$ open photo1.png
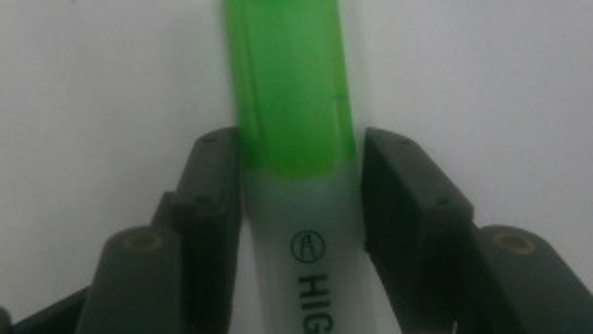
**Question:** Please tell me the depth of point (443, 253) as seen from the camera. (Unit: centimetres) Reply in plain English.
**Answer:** The depth of point (443, 253) is 7.1 cm.

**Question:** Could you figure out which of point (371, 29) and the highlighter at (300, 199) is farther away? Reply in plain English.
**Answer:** Comparing the highlighter at (300, 199) and point (371, 29), the more distant object is point (371, 29).

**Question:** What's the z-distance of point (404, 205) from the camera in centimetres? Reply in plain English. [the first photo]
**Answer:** From where the picture was taken, point (404, 205) is about 7.5 cm away.

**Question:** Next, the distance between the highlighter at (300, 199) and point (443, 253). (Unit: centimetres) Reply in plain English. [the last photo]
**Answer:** The segment joining the highlighter at (300, 199) and point (443, 253) has a length of 2.5 cm.

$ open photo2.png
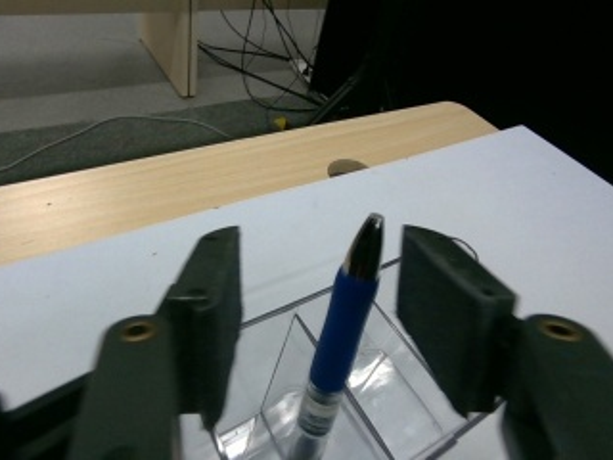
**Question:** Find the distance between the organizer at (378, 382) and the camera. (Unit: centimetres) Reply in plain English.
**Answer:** The camera is separated from the organizer at (378, 382) by 23.8 cm.

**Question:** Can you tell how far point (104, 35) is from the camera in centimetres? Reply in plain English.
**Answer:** The z-distance from the camera to point (104, 35) is 188.2 cm.

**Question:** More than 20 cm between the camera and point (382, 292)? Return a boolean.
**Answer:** True

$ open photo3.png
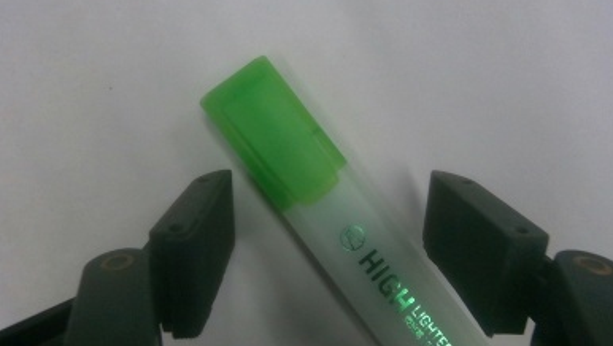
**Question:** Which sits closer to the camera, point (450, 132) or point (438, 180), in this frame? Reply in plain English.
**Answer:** Of point (450, 132) and point (438, 180), the lower depth value goes to point (438, 180).

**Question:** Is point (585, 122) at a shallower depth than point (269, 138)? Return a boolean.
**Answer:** False

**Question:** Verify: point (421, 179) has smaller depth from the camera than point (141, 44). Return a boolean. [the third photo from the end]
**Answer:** True

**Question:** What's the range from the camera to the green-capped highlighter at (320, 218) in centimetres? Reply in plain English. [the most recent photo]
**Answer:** From the lens, the green-capped highlighter at (320, 218) is about 9.6 cm away.

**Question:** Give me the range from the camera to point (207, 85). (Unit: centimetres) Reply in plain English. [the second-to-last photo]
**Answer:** From where the picture was taken, point (207, 85) is about 175.8 cm away.

